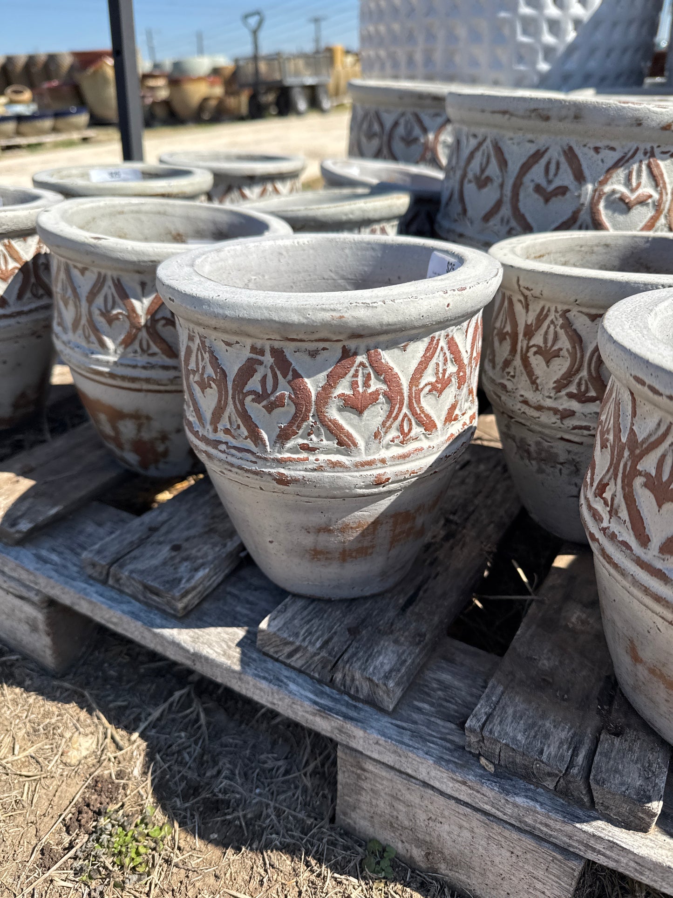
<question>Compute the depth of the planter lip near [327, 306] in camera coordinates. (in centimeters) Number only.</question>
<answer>85</answer>
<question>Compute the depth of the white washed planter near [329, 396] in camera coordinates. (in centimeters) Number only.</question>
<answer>88</answer>
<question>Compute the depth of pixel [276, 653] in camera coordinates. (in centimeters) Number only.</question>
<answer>97</answer>
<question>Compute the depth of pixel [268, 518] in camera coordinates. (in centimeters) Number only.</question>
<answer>98</answer>
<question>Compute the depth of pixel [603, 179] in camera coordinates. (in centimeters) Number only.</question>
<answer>115</answer>
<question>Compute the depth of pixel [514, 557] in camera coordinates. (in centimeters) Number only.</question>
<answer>121</answer>
